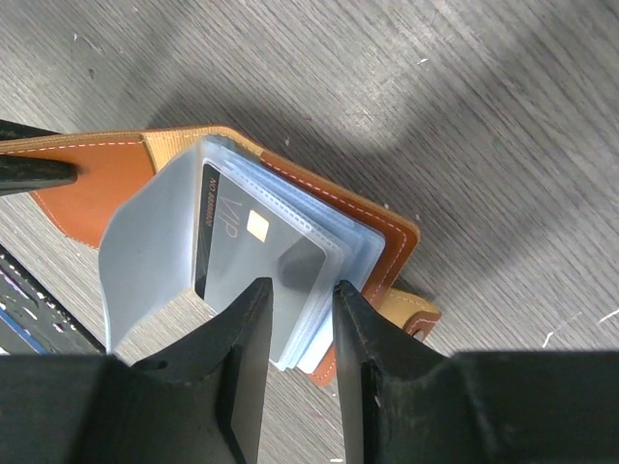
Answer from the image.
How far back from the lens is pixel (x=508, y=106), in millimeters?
126 mm.
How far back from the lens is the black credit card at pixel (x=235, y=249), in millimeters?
156 mm.
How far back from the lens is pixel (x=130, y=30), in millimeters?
164 mm.
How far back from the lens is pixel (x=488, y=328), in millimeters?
162 mm.
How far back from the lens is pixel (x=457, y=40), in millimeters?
123 mm.
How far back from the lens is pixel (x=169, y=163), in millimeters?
139 mm.
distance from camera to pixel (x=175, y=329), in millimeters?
241 mm.
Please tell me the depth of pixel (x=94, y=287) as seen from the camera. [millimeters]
254 mm.
